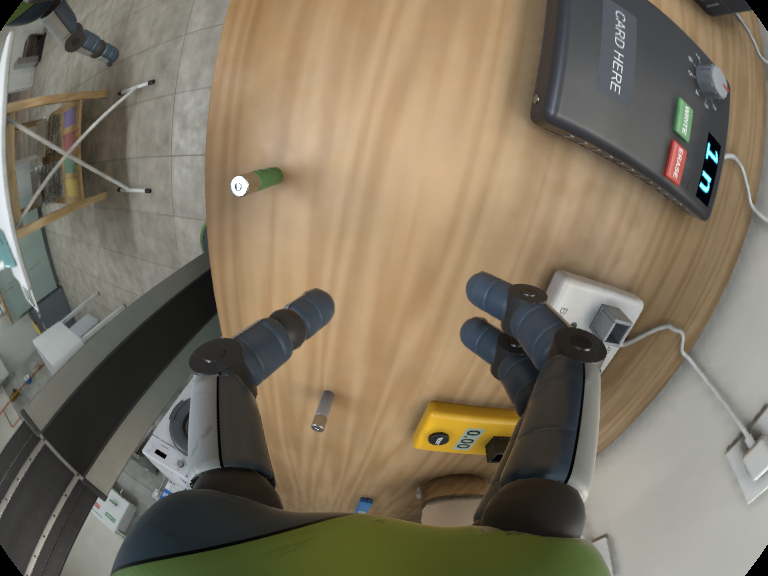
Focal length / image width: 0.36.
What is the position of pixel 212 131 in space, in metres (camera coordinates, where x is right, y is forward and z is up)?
(-0.139, 0.170, 0.127)

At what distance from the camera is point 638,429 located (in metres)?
0.274

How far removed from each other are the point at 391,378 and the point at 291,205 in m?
0.187

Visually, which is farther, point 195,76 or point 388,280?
point 195,76

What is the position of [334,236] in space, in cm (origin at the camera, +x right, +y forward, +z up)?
(-3.7, 20.5, 3.9)

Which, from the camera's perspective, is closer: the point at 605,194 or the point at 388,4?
the point at 388,4

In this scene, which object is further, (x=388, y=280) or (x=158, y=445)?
(x=158, y=445)

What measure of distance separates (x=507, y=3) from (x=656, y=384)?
47.9 centimetres

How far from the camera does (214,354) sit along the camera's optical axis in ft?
0.257

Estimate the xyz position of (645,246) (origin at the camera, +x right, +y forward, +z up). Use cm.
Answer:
(23.7, 17.1, 3.8)

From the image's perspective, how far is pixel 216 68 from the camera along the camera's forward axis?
0.144 metres

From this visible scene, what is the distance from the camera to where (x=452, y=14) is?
11.7 centimetres

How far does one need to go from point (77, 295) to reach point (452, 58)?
3.809 m

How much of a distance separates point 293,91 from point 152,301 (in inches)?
28.14

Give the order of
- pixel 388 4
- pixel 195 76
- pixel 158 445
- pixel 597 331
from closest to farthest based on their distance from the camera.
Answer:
pixel 388 4
pixel 597 331
pixel 195 76
pixel 158 445

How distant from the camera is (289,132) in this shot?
17.0cm

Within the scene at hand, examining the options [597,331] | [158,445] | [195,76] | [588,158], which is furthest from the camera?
[158,445]

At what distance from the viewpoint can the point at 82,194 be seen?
3.049 ft

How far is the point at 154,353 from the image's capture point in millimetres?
514

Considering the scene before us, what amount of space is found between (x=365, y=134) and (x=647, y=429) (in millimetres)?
544

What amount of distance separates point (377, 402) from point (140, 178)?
1.785 m

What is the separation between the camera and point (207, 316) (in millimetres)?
716

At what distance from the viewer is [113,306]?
1649 mm
